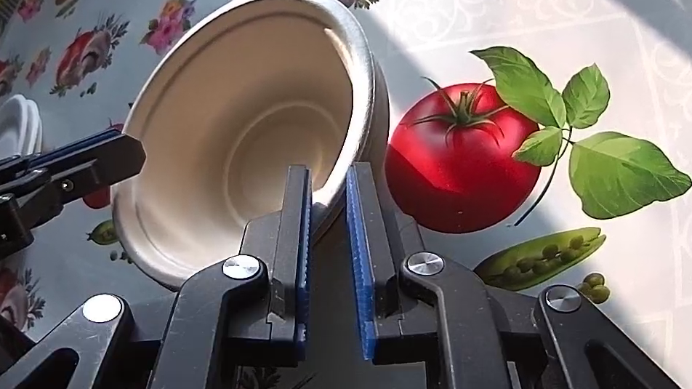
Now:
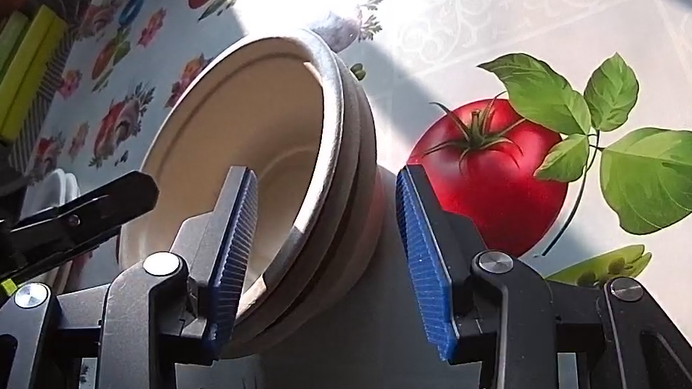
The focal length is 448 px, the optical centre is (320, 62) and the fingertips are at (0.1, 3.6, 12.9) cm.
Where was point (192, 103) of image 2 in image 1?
[192, 48]
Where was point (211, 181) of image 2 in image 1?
[200, 130]
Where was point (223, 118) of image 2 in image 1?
[220, 65]
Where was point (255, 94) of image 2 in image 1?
[256, 47]
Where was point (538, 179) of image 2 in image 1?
[515, 159]
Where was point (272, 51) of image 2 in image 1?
[284, 10]
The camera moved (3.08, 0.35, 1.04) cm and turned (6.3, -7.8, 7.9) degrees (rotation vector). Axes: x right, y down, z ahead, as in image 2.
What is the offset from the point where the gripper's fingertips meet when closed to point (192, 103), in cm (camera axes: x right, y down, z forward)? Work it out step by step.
Match in image 1: (192, 48)
Lens distortion: small
Corrected for the turn = (192, 48) rotated by (-6.3, 7.8, -7.9) degrees = (258, 110)
Parallax in x = 258 − 192 = 66 px
Pixels from centre = 258 − 320 = -62 px
Depth = (focal length × move right − pixels from centre × move ahead) ÷ parallax = (448 × 3.08 − (-62) × 1.04) ÷ 66 = (1379.84 − (-64.48)) ÷ 66 = 1444.32 ÷ 66 = 21.9 cm
Right of the camera ≈ -6.4 cm
Down from the camera ≈ 2.1 cm
From the fingertips = (right, down, depth) − fingertips = (-6.4, 2.1, 21.9) − (0.1, 3.6, 12.9) = (-6.5, -1.5, 9.0) cm
Between the fingers? no
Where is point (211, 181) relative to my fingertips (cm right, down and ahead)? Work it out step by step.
Match in image 1: (200, 130)
Lens distortion: small
Corrected for the turn = (200, 130) rotated by (-6.3, 7.8, -7.9) degrees = (275, 191)
Parallax in x = 275 − 211 = 64 px
Pixels from centre = 275 − 320 = -45 px
Depth = (focal length × move right − pixels from centre × move ahead) ÷ parallax = (448 × 3.08 − (-45) × 1.04) ÷ 64 = (1379.84 − (-46.8)) ÷ 64 = 1426.64 ÷ 64 = 22.3 cm
Right of the camera ≈ -5.7 cm
Down from the camera ≈ 6.2 cm
From the fingertips = (right, down, depth) − fingertips = (-5.7, 6.2, 22.3) − (0.1, 3.6, 12.9) = (-5.8, 2.6, 9.4) cm
Between the fingers? no
